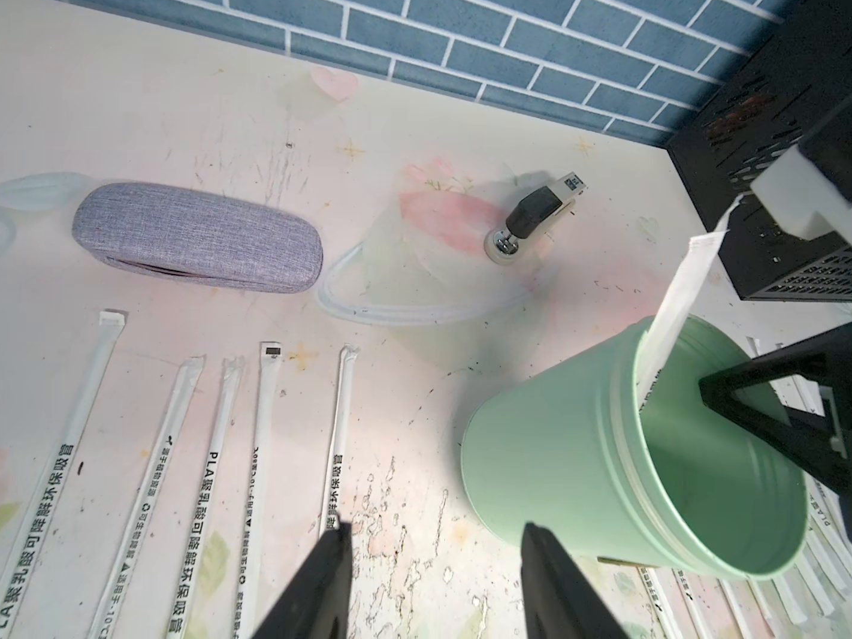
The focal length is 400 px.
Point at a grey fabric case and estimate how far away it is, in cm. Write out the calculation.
Position in the image: (158, 230)
Endpoints: (190, 281), (206, 193)
Size in the image = √((206 − 190)² + (281 − 193)²) = 89 px
Real size ≈ 6.2 cm
Depth = focal length × real size ÷ size in the image = 400 × 6.2 ÷ 89 = 27.9 cm
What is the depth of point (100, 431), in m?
0.249
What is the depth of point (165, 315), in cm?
28.9
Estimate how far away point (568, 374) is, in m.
0.206
